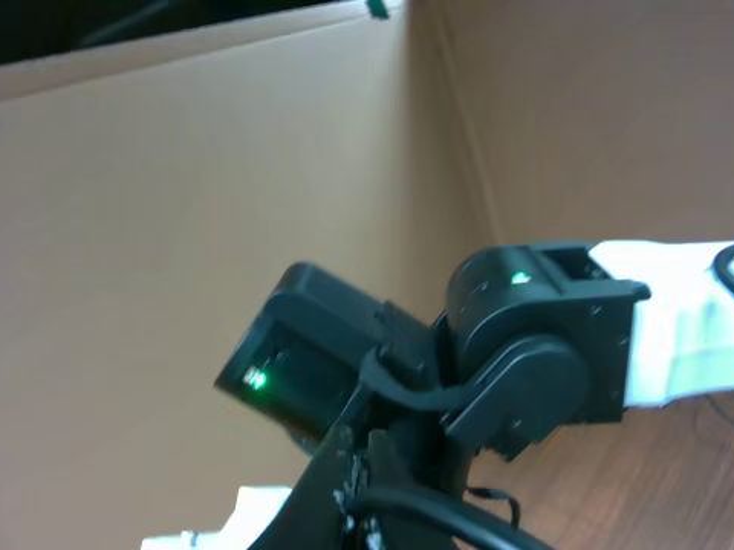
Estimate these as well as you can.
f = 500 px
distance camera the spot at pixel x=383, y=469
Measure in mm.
74
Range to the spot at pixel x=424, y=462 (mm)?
209
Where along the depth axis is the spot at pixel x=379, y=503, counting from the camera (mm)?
65
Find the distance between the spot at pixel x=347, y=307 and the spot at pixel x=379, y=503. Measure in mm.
153
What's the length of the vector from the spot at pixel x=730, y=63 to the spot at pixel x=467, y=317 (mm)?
807
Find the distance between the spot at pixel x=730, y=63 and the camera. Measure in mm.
734
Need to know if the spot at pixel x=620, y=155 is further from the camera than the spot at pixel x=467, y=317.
Yes.
